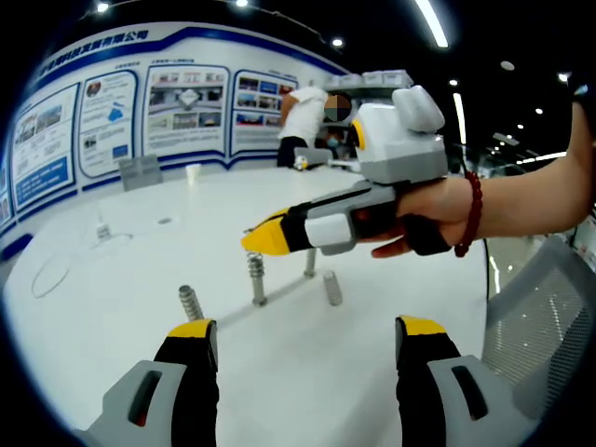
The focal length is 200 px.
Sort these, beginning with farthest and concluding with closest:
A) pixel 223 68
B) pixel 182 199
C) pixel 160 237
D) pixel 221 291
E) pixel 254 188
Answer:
pixel 223 68 > pixel 254 188 > pixel 182 199 > pixel 160 237 > pixel 221 291

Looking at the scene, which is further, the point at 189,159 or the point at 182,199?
the point at 189,159

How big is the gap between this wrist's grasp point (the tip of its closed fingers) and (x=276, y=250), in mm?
61

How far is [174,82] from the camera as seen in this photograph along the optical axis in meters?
1.275

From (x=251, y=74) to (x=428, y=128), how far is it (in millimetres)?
2573

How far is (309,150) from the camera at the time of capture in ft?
4.772

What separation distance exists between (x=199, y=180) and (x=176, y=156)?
1291 mm

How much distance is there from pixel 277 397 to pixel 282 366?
1.24 inches

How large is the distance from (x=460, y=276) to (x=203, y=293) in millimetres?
408

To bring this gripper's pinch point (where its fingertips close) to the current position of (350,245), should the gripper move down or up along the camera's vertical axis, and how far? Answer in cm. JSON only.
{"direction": "up", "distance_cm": 4.5}

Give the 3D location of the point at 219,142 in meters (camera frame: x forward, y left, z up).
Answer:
(1.960, 0.947, 0.971)

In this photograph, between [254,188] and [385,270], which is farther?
[254,188]

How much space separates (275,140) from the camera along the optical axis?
96.82 inches

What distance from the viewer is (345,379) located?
0.425ft

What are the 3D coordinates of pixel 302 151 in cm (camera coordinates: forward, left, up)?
(141.1, 0.2, 57.9)

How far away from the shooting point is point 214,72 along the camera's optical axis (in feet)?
4.952

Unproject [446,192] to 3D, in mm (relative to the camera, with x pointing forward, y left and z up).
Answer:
(117, -107, 27)

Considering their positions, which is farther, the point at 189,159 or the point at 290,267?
the point at 189,159

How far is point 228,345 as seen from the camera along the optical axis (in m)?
0.155

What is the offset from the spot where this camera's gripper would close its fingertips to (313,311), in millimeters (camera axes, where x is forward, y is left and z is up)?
(91, -9, -34)

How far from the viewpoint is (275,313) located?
0.201 metres

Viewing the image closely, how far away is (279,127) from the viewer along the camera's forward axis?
242.7cm

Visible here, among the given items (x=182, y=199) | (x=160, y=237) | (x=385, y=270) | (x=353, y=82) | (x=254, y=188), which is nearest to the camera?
(x=385, y=270)

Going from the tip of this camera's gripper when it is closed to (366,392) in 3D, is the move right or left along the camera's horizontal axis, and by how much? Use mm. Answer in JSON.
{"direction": "right", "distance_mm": 50}

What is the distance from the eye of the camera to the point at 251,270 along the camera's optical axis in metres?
0.189

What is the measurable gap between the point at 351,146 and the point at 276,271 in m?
2.362

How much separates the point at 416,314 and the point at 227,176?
967mm
